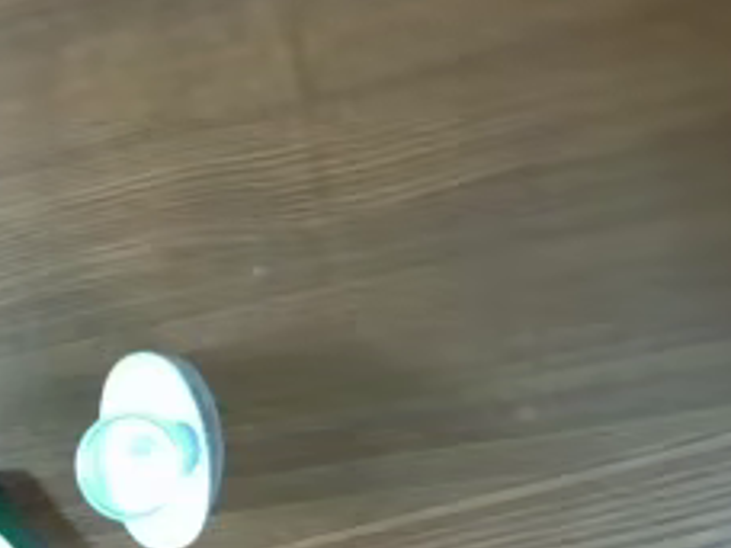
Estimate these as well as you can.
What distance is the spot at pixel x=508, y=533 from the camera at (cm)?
41.2 cm
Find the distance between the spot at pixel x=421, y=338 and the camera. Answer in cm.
41.6 cm
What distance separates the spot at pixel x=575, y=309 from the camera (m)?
0.421 m
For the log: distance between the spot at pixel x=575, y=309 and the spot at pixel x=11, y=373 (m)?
0.225 m
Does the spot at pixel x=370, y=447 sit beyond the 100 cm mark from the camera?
no
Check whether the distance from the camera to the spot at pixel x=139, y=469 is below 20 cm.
no
